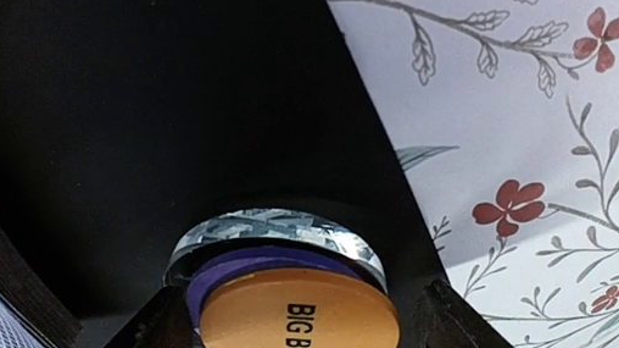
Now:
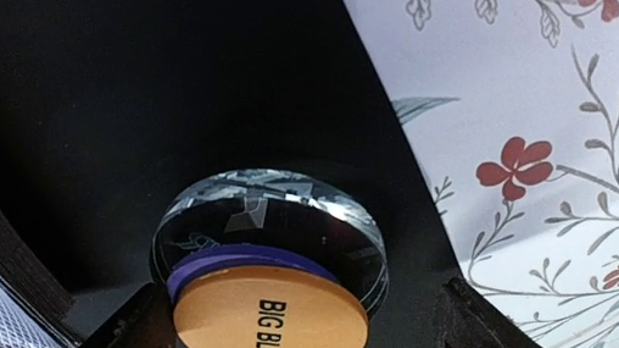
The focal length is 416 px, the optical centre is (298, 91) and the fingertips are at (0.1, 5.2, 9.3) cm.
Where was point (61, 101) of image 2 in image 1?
[73, 143]
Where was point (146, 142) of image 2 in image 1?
[157, 184]
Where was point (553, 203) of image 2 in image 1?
[545, 237]
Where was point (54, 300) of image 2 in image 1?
[62, 327]
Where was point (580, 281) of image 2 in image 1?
[569, 306]
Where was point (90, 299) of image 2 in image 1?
[98, 325]
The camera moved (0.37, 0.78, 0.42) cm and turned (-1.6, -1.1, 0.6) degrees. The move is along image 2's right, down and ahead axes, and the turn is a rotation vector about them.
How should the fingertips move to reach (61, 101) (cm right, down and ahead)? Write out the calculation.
In image 1: (73, 143)
Lens distortion: too large to triangulate
Depth by eye ≈ 8.5 cm
Right of the camera ≈ -5.4 cm
Down from the camera ≈ 0.2 cm
Offset = (right, down, depth) - fingertips = (-5.4, 0.2, 8.5) - (0.1, 5.2, 9.3) = (-5.5, -5.0, -0.8) cm
Between the fingers? no
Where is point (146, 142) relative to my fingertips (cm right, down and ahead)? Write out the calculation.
In image 1: (157, 184)
Lens distortion: too large to triangulate
Depth by eye ≈ 8.8 cm
Right of the camera ≈ -3.4 cm
Down from the camera ≈ 1.1 cm
Offset = (right, down, depth) - fingertips = (-3.4, 1.1, 8.8) - (0.1, 5.2, 9.3) = (-3.5, -4.1, -0.5) cm
Between the fingers? no
